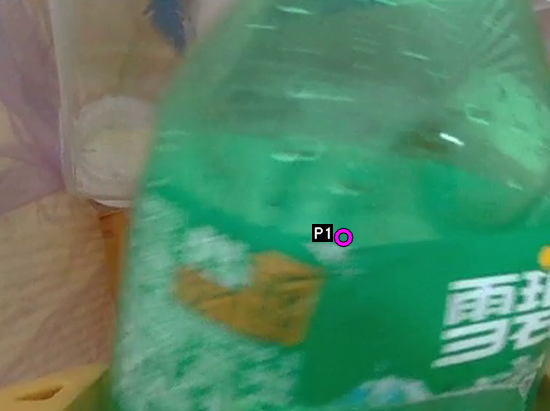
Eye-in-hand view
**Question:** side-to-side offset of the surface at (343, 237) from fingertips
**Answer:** 2 mm right

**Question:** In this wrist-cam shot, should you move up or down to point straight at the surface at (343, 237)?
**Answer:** up

